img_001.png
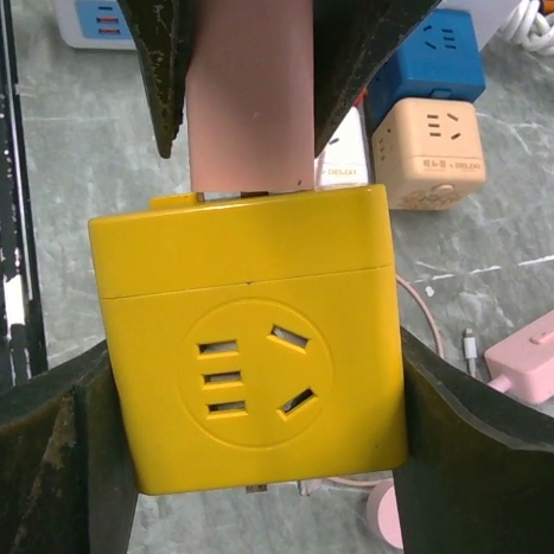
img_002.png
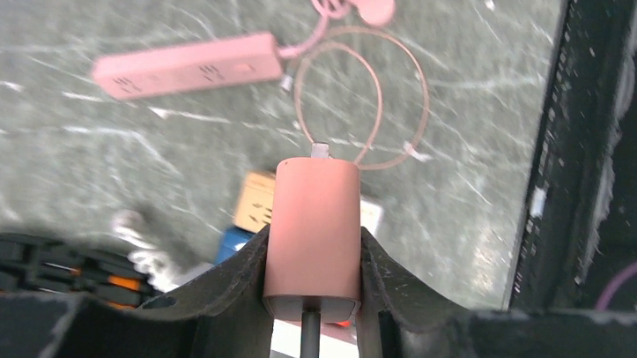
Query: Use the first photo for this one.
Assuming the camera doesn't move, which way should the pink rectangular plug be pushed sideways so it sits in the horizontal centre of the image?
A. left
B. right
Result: A
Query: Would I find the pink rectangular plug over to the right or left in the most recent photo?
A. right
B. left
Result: B
